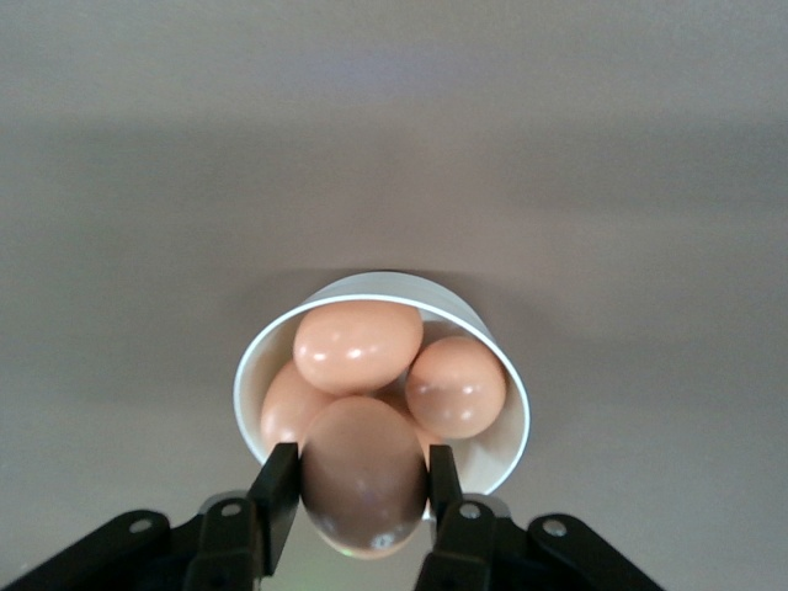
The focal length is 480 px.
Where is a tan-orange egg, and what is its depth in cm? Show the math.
Position in the image: (351, 345)
Edges: (293, 348), (418, 348)
Span in the image = 418 - 293 = 125 px
Real span ≈ 4.9 cm
Depth = focal length · real span / span in the image = 480 · 4.9 / 125 = 18.8 cm
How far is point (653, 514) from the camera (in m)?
0.267
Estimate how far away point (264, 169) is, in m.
0.196
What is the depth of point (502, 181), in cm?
18.8
